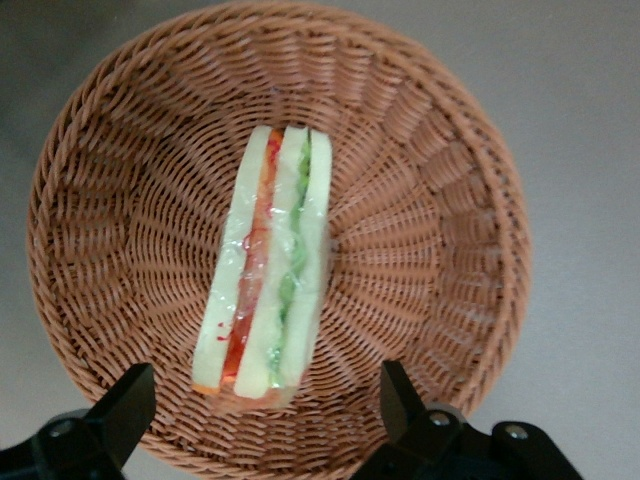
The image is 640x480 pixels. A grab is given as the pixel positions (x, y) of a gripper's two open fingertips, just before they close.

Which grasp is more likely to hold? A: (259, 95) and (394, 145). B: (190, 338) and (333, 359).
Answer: B

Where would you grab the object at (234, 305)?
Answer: [[202, 250], [351, 272]]

